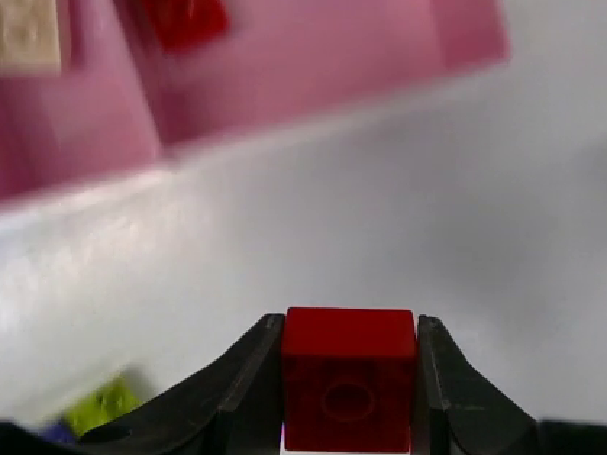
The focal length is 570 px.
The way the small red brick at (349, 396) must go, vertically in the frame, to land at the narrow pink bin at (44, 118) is up.
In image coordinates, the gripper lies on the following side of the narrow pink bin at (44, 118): right.
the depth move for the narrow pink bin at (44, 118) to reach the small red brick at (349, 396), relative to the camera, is closer
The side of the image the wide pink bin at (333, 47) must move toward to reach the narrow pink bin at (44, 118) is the left.
